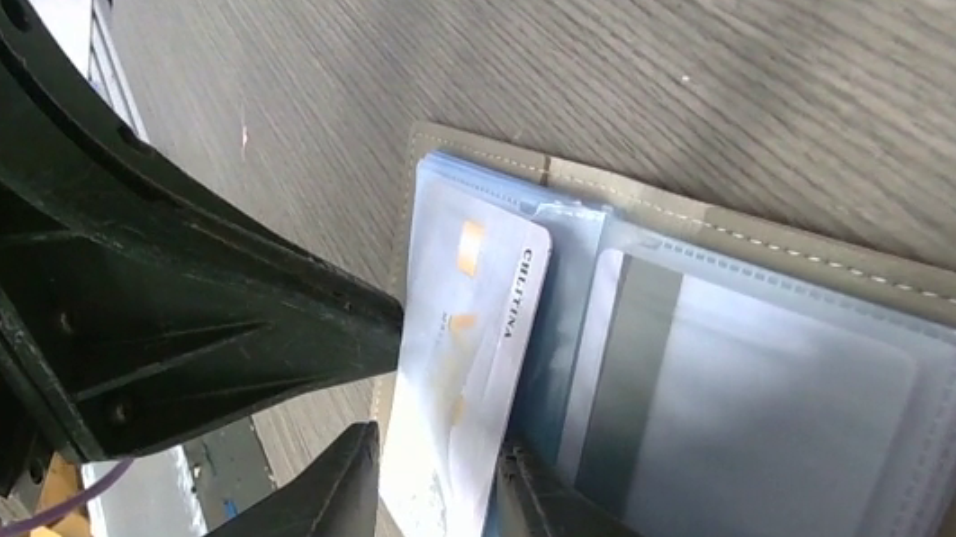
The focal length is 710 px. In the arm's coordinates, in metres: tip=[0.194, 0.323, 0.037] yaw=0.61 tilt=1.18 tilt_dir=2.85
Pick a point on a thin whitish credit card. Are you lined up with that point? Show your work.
Thin whitish credit card: at (478, 258)
Where the gripper would land if lowered vertically: (471, 438)
Error right in the image ~ 0.003 m
Error up in the image ~ 0.039 m
Image right, in the arm's axes = (cos(yaw), sin(yaw)) = (cos(0.61), sin(0.61)) = (0.820, 0.573)
Image up, in the arm's axes = (-sin(yaw), cos(yaw)) = (-0.573, 0.820)
Move = error right * image right + error up * image up = 0.003 * (0.820, 0.573) + 0.039 * (-0.573, 0.820) = (-0.020, 0.034) m
Goal = tip + move = (0.194, 0.323) + (-0.020, 0.034) = (0.174, 0.357) m
Distance to move = sqrt((-0.020)**2 + 0.034**2) = 0.039 m
Lined up (within 0.02 m)? 0.039 >= 0.02, so no
